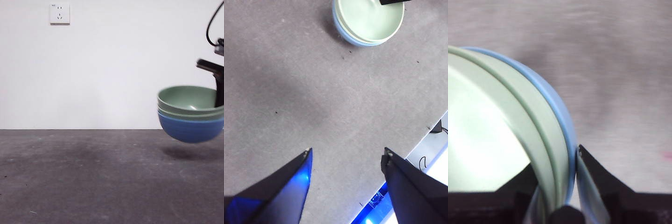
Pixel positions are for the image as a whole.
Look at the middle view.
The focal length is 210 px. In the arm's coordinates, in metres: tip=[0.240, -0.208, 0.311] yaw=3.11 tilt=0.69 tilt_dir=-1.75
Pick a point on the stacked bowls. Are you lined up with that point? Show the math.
Stacked bowls: pixel (368, 21)
Spot straight below the gripper: (330, 174)
Offset right in the image ≈ 0.072 m
Offset up in the image ≈ 0.308 m
Image right, in the arm's axes = (cos(yaw), sin(yaw)) = (cos(3.11), sin(3.11)) = (-1.000, 0.032)
Image up, in the arm's axes = (-sin(yaw), cos(yaw)) = (-0.032, -1.000)
Move = offset right × image right + offset up × image up = 0.072 × (-1.000, 0.032) + 0.308 × (-0.032, -1.000) = (-0.082, -0.306) m
New position = tip + move = (0.240, -0.208) + (-0.082, -0.306) = (0.158, -0.514) m
Distance to move = √((-0.082)² + (-0.306)²) = 0.317 m
Lined up (within 0.02 m)? 0.317 ≥ 0.02, so no
